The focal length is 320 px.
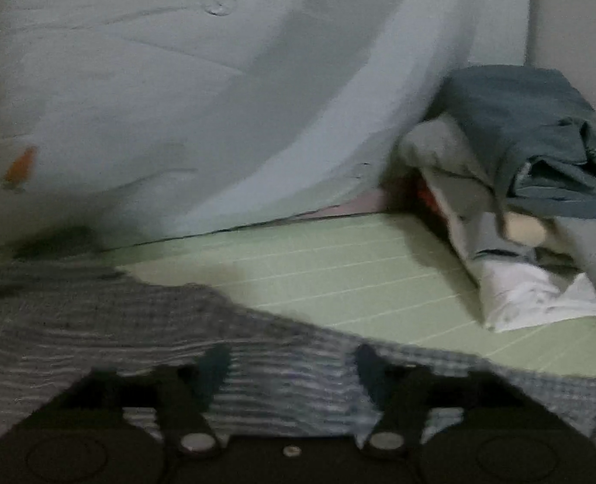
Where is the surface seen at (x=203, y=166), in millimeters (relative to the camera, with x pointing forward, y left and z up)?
(380, 117, 95)

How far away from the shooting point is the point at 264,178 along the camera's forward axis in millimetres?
428

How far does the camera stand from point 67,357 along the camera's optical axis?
0.762 ft

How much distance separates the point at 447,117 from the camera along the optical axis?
0.40 metres

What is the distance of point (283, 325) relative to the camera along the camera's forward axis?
29.2 cm

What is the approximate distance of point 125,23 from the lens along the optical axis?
0.23m

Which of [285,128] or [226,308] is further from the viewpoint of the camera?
[285,128]

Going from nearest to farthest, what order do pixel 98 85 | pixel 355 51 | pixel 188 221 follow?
pixel 98 85
pixel 355 51
pixel 188 221

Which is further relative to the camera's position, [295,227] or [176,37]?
[295,227]

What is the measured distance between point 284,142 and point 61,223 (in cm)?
31.5

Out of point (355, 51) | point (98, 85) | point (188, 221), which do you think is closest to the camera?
point (98, 85)

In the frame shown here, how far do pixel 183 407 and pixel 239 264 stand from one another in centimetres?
34.2

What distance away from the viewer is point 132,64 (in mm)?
259

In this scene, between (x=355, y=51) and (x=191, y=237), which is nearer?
(x=355, y=51)

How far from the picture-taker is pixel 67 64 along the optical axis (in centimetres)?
22.8

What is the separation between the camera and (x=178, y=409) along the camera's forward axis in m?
0.07

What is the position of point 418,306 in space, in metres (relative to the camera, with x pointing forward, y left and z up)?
(0.341, -0.137, -0.072)

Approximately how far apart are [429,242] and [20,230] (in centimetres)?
60.0

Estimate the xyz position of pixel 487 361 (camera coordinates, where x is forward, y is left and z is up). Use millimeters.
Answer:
(262, -189, -114)

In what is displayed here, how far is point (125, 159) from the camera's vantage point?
12.83 inches

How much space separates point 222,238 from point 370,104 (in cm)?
28.0

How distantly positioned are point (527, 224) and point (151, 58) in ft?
1.41

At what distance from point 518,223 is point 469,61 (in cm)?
28.4
